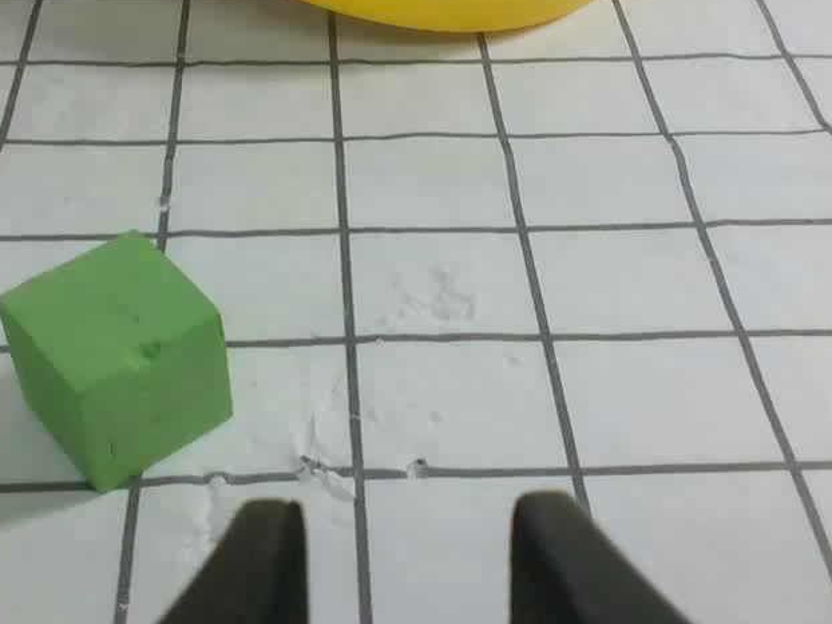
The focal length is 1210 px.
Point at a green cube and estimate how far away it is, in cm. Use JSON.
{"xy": [114, 328], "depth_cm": 24.5}
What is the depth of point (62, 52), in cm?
37.5
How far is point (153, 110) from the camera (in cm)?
35.5
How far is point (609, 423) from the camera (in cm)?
27.3
